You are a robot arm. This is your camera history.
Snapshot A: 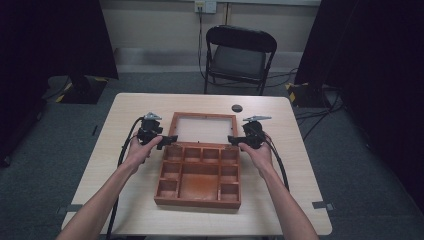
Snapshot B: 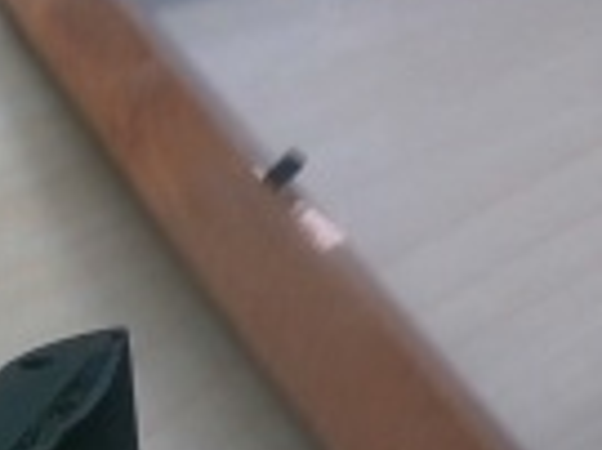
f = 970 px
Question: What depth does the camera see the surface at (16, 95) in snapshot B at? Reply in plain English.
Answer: The surface at (16, 95) in snapshot B sits about 20.1 centimetres away.

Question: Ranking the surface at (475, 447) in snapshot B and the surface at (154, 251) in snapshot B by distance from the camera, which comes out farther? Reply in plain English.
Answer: The surface at (154, 251) in snapshot B.

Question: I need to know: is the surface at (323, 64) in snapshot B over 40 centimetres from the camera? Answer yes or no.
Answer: No.

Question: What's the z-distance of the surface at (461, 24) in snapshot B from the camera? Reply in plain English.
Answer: About 22.3 centimetres from the camera.

